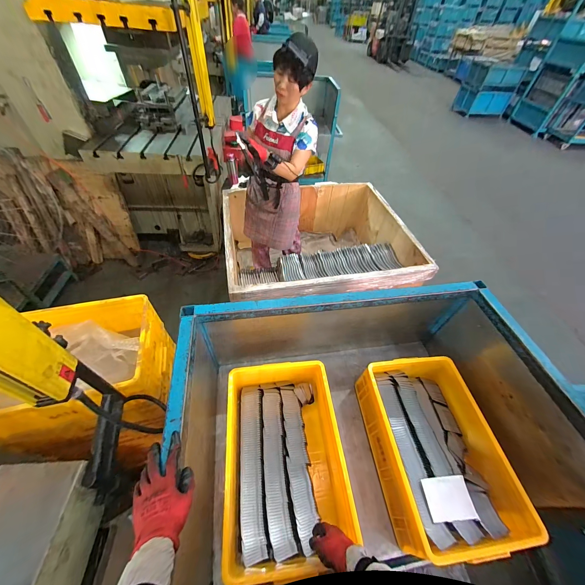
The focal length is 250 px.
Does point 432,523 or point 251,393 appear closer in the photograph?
point 432,523

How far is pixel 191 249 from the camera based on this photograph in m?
2.555

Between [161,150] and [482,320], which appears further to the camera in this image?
[161,150]

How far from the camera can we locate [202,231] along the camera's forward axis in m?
2.542

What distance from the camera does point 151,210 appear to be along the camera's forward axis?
2376 millimetres

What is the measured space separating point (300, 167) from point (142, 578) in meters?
1.585

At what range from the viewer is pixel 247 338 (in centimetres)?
95.1

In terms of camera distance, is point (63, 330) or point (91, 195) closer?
point (63, 330)

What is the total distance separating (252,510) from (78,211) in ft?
8.595

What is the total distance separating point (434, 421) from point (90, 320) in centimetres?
127.5

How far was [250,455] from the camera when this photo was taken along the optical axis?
31.08 inches

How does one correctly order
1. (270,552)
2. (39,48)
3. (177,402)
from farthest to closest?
(39,48)
(270,552)
(177,402)

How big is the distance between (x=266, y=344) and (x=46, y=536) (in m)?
0.677

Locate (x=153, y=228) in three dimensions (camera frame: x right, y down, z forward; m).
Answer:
(-1.398, -0.643, 2.512)

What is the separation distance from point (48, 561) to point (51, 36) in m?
2.478

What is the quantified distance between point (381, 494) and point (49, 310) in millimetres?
1239

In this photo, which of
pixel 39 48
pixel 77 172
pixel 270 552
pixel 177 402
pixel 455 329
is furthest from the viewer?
pixel 77 172

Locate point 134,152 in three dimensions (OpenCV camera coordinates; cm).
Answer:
(-115.2, -102.0, 182.3)

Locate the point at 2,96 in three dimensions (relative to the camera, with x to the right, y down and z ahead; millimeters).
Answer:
(-1958, -1321, 1687)

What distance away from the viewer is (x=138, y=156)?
6.068ft

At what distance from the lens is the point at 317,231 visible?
263.2 centimetres

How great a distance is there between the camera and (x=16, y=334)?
12.45 inches

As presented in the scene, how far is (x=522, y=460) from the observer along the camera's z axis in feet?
2.543
